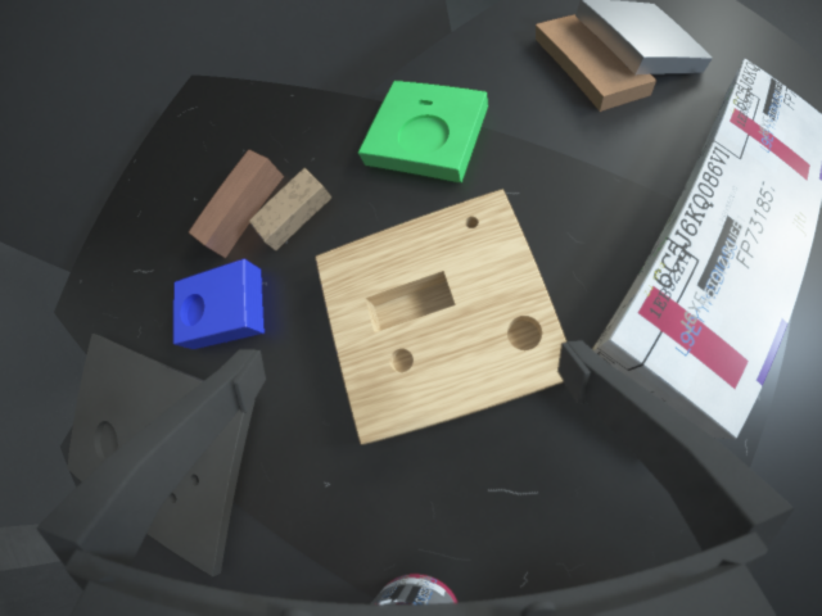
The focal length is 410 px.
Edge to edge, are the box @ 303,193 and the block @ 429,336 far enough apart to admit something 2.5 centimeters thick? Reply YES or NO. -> YES
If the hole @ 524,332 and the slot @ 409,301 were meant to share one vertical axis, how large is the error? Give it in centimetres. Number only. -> 6.2
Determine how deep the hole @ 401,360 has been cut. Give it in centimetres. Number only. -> 0.7
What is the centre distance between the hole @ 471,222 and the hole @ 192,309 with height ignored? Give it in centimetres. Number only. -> 18.6
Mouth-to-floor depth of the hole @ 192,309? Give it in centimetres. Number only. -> 0.7
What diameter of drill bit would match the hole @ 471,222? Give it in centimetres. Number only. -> 0.8
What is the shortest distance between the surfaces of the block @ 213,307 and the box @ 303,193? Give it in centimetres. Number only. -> 1.7
